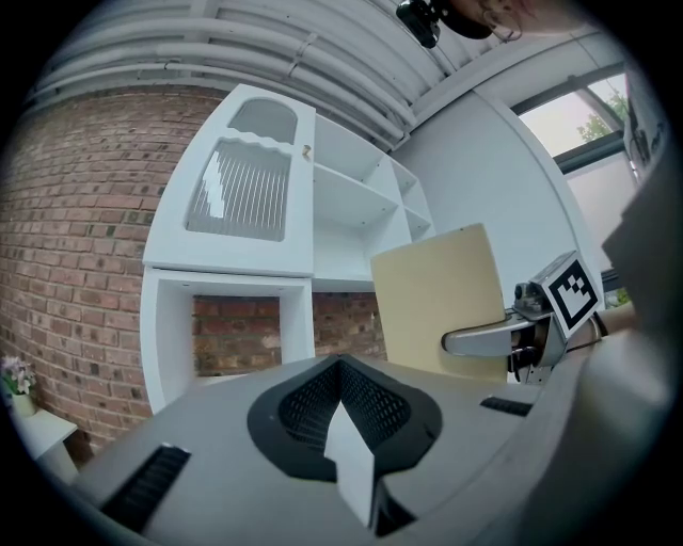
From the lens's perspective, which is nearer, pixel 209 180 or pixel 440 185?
pixel 209 180

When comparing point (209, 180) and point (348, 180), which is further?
point (348, 180)

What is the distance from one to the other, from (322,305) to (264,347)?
0.934ft

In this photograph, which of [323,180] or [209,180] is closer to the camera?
[209,180]

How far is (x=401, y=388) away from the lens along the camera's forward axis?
0.204ft

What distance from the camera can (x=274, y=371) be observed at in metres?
0.085

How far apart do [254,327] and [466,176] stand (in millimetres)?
1503

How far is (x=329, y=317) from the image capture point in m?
0.683

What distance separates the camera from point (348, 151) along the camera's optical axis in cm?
65.6

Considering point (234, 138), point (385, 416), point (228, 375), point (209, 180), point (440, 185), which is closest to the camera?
point (385, 416)

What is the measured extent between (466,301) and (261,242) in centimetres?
32.1

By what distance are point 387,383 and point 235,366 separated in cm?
58.3

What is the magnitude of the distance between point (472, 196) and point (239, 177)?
125.6 centimetres

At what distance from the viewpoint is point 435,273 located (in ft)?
0.595

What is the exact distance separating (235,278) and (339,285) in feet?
0.925

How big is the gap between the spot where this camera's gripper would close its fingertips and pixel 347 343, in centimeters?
65.5

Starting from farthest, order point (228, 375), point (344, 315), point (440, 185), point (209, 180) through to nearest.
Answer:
1. point (440, 185)
2. point (344, 315)
3. point (228, 375)
4. point (209, 180)

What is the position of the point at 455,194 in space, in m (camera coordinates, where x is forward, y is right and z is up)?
(0.936, 0.797, 0.557)

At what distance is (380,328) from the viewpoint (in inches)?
33.34

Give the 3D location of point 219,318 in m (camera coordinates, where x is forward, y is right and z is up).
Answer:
(0.440, -0.400, -0.147)

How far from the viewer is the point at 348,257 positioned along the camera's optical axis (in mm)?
717

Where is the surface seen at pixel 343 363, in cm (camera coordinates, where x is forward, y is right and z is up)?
(9.6, 0.1, -5.8)

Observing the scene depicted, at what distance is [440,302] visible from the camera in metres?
0.177

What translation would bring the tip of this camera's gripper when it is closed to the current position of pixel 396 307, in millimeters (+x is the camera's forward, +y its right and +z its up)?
(100, 66, 6)

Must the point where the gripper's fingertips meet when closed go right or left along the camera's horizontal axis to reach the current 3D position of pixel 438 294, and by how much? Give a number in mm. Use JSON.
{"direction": "right", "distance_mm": 108}

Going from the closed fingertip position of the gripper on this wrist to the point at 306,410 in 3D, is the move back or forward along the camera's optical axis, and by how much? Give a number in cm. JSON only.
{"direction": "back", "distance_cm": 4.2}

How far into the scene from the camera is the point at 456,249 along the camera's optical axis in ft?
0.556
